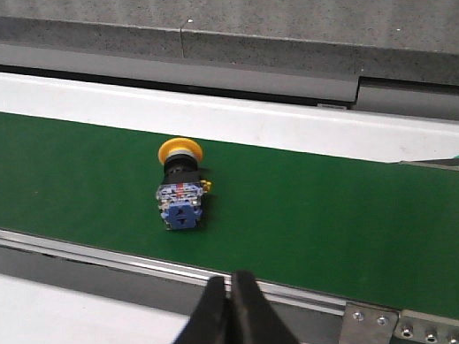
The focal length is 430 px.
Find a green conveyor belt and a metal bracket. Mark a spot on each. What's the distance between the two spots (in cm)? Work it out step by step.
Green conveyor belt: pixel (393, 234), depth ≈ 33.4 cm
Metal bracket: pixel (367, 329), depth ≈ 30.7 cm
Difference in the image plane ≈ 6.9 cm
Depth difference = 33.4 - 30.7 = 2.7 cm
Straight-line distance = sqrt(difference in the image plane^2 + depth difference^2) = sqrt(6.9^2 + 2.7^2) = 7.4 cm
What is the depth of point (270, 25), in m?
0.551
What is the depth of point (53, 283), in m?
0.400
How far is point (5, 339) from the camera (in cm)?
36.3
